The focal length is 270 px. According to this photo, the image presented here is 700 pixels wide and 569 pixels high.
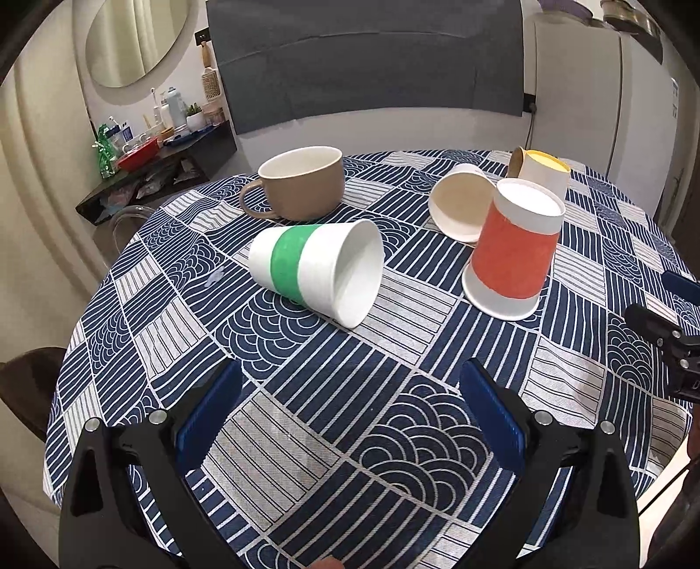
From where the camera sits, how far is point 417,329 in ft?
0.642

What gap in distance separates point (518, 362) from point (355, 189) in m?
0.299

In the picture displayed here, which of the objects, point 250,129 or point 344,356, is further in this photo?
point 250,129

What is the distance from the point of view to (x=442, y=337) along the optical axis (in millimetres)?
188

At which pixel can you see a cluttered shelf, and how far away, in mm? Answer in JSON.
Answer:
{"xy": [158, 160], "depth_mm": 620}

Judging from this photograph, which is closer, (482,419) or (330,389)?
(482,419)

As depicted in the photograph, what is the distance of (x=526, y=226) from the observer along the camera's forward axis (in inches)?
5.48

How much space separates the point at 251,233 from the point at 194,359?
173mm

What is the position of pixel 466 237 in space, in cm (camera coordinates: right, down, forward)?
(12.1, -5.1, 25.8)

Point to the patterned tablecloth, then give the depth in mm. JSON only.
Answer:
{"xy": [333, 385], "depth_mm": 172}

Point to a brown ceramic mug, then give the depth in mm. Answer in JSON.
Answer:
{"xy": [302, 184], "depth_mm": 260}

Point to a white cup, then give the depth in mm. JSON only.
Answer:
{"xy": [460, 206], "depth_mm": 252}

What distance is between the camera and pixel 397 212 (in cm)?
30.9

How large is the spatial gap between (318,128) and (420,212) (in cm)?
77.6

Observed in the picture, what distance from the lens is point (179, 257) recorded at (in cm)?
30.1

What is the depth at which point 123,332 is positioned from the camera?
0.219 meters

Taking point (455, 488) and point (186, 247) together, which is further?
point (186, 247)

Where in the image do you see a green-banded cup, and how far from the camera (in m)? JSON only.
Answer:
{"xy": [315, 272], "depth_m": 0.165}

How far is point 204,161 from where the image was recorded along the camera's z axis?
2.214 ft

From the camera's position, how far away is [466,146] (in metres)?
0.920

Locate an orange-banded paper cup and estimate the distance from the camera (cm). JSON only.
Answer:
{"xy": [512, 250], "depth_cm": 15.5}

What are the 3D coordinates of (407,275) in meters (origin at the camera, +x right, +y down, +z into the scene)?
(0.051, -0.010, 0.237)

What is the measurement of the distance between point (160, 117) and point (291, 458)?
1.183 m
